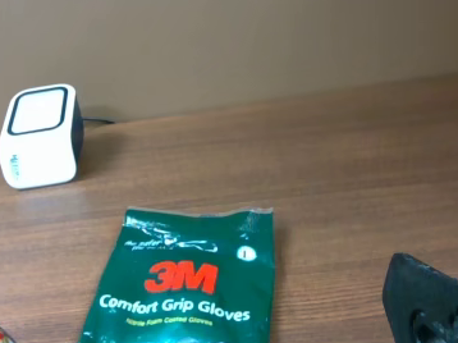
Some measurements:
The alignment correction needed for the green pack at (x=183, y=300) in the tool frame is 0.1 centimeters to the left and 16.8 centimeters down.
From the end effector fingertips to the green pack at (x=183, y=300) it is 22.1 centimeters.
